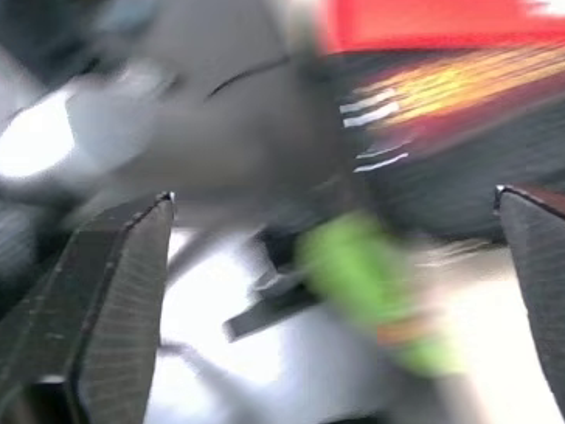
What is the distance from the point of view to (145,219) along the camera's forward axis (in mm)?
88

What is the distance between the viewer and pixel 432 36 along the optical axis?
20.6 cm

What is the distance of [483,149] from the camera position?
18.7 cm

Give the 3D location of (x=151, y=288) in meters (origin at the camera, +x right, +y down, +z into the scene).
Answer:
(-0.019, 0.011, 0.090)

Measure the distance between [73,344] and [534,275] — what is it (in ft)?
0.221

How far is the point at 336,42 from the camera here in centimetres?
21.6

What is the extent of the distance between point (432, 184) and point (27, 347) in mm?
146

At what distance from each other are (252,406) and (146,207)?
0.840 meters

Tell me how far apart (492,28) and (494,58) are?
0.039 feet

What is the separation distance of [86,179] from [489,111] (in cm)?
22.9

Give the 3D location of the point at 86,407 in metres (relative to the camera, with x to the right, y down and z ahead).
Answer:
(-0.020, 0.020, 0.064)

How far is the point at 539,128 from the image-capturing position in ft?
0.603

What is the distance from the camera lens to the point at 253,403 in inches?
34.97

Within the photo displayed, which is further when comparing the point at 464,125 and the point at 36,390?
the point at 464,125

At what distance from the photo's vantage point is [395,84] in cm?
20.4

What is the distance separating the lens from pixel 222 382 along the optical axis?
0.899 metres

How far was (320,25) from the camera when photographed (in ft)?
0.731

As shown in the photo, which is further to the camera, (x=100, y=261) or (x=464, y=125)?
(x=464, y=125)

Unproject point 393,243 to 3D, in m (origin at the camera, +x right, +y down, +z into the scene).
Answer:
(0.036, 0.010, 0.201)

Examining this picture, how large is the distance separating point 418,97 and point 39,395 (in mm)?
166

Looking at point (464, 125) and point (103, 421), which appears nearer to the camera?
point (103, 421)
